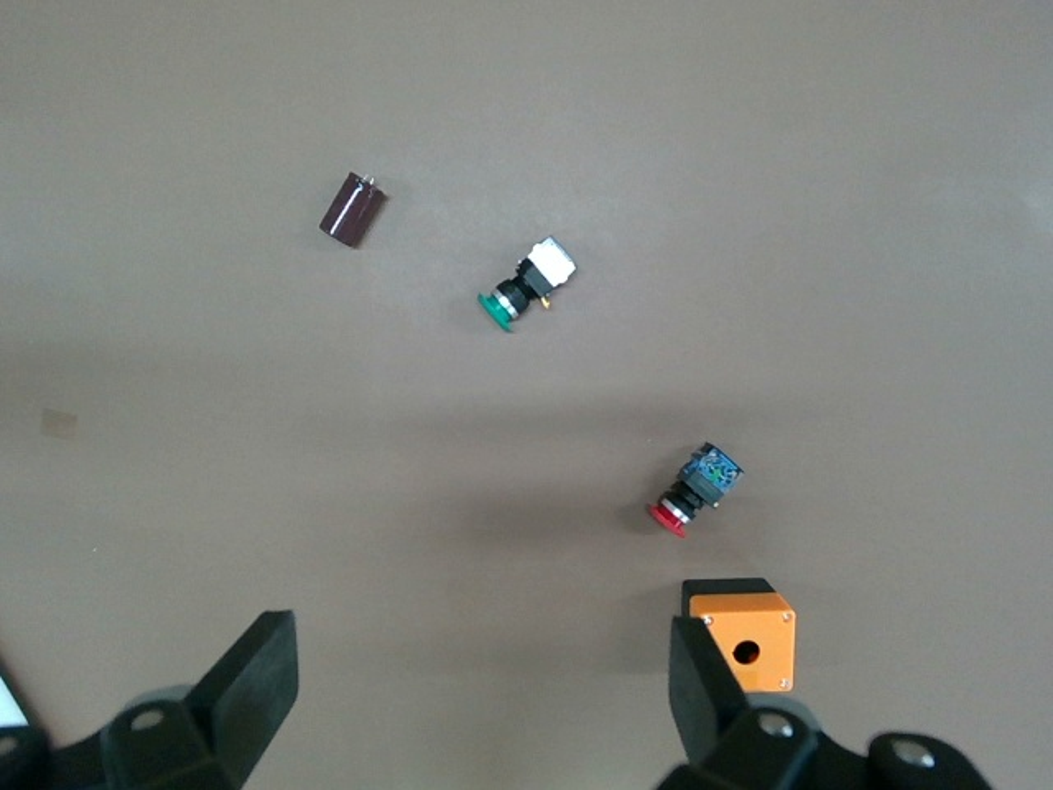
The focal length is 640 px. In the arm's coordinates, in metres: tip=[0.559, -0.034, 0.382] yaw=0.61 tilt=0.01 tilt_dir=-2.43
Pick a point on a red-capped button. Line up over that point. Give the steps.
Red-capped button: pixel (695, 489)
Where the gripper would land: (518, 415)
Gap right in the picture ≈ 0.146 m
Gap up in the picture ≈ -0.060 m
Picture right, in the arm's axes = (cos(yaw), sin(yaw)) = (cos(0.61), sin(0.61)) = (0.820, 0.573)
Picture up, in the arm's axes = (-sin(yaw), cos(yaw)) = (-0.573, 0.820)
Move = gap right * picture right + gap up * picture up = 0.146 * (0.820, 0.573) + (-0.060) * (-0.573, 0.820) = (0.154, 0.034) m
New position = tip + move = (0.559, -0.034) + (0.154, 0.034) = (0.713, 0.000) m
Distance to move = sqrt(0.154^2 + 0.034^2) = 0.158 m
Lined up already (within 0.02 m)? 0.158 >= 0.02, so no
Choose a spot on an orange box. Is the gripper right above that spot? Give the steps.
Orange box: pixel (744, 637)
Where the gripper would land: (518, 415)
Gap right in the picture ≈ 0.181 m
Gap up in the picture ≈ -0.175 m
Picture right, in the arm's axes = (cos(yaw), sin(yaw)) = (cos(0.61), sin(0.61)) = (0.820, 0.573)
Picture up, in the arm's axes = (-sin(yaw), cos(yaw)) = (-0.573, 0.820)
Move = gap right * picture right + gap up * picture up = 0.181 * (0.820, 0.573) + (-0.175) * (-0.573, 0.820) = (0.249, -0.040) m
New position = tip + move = (0.559, -0.034) + (0.249, -0.040) = (0.808, -0.074) m
Distance to move = sqrt(0.249^2 + (-0.040)^2) = 0.252 m
Lined up (within 0.02 m)? 0.252 >= 0.02, so no
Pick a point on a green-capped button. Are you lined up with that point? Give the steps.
Green-capped button: pixel (527, 283)
Where the gripper would land: (518, 415)
Gap right in the picture ≈ 0.009 m
Gap up in the picture ≈ 0.109 m
Picture right, in the arm's axes = (cos(yaw), sin(yaw)) = (cos(0.61), sin(0.61)) = (0.820, 0.573)
Picture up, in the arm's axes = (-sin(yaw), cos(yaw)) = (-0.573, 0.820)
Move = gap right * picture right + gap up * picture up = 0.009 * (0.820, 0.573) + 0.109 * (-0.573, 0.820) = (-0.055, 0.095) m
New position = tip + move = (0.559, -0.034) + (-0.055, 0.095) = (0.504, 0.061) m
Distance to move = sqrt((-0.055)^2 + 0.095^2) = 0.110 m
Lined up (within 0.02 m)? 0.110 >= 0.02, so no
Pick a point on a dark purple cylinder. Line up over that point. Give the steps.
Dark purple cylinder: pixel (351, 209)
Where the gripper would land: (518, 415)
Gap right in the picture ≈ -0.128 m
Gap up in the picture ≈ 0.168 m
Picture right, in the arm's axes = (cos(yaw), sin(yaw)) = (cos(0.61), sin(0.61)) = (0.820, 0.573)
Picture up, in the arm's axes = (-sin(yaw), cos(yaw)) = (-0.573, 0.820)
Move = gap right * picture right + gap up * picture up = -0.128 * (0.820, 0.573) + 0.168 * (-0.573, 0.820) = (-0.201, 0.064) m
New position = tip + move = (0.559, -0.034) + (-0.201, 0.064) = (0.358, 0.030) m
Distance to move = sqrt((-0.201)^2 + 0.064^2) = 0.211 m
Lined up already (within 0.02 m)? 0.211 >= 0.02, so no
